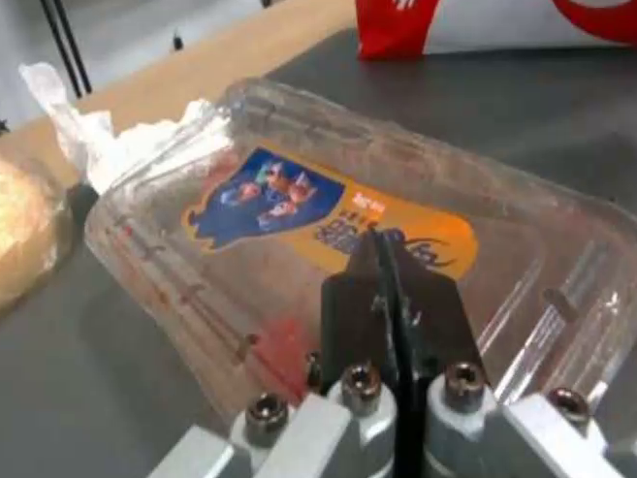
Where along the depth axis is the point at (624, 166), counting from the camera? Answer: Roughly 21 centimetres.
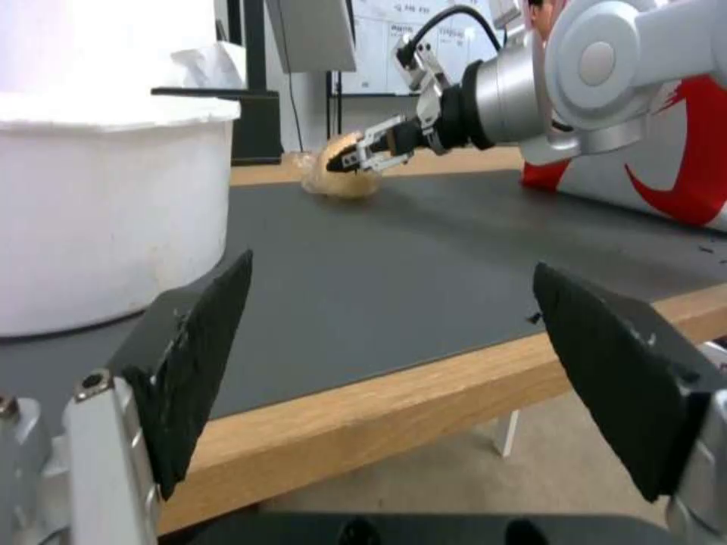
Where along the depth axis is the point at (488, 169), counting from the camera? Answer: Roughly 67 centimetres.
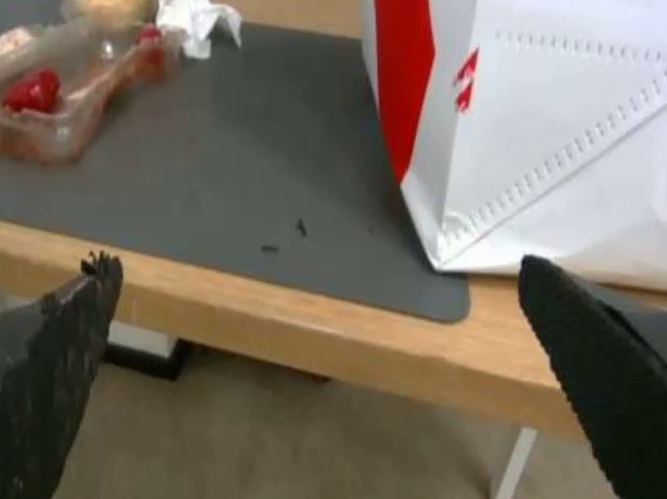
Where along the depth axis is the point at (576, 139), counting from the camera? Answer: Roughly 26 centimetres.
